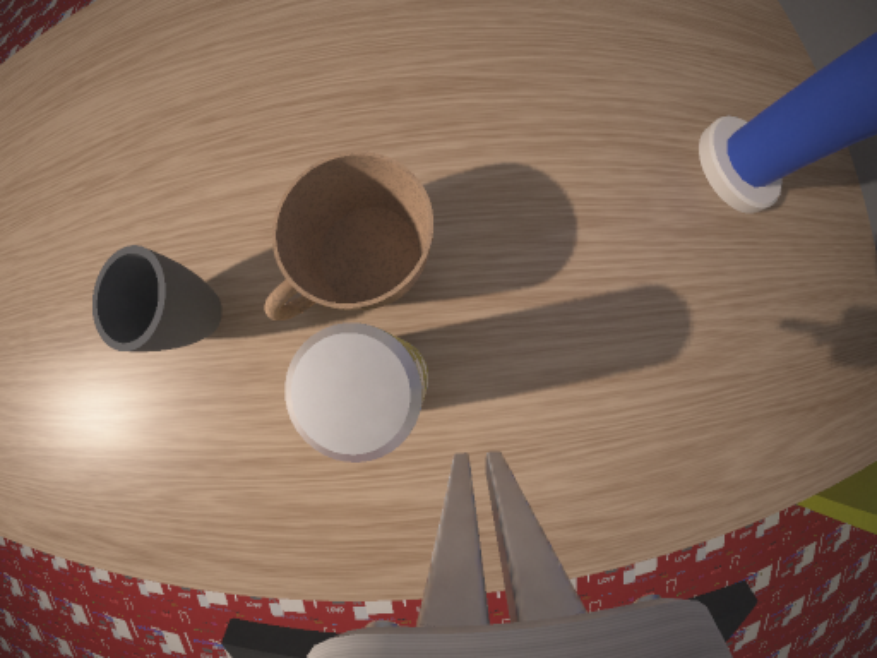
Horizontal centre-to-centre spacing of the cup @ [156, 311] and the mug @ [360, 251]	14 centimeters
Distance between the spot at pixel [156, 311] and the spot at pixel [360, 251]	14 centimeters
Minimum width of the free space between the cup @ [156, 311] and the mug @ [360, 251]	5 centimeters
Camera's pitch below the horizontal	86°
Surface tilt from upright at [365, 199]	11°
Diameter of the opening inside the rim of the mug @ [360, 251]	8 centimeters
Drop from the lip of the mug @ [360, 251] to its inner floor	7 centimeters
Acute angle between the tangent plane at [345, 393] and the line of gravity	90°
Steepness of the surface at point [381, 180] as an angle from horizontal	84°
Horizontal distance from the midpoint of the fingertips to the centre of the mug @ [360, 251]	11 centimeters
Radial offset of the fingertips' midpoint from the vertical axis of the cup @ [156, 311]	20 centimeters
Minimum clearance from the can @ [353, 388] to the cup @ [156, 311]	10 centimeters
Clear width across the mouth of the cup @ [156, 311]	5 centimeters
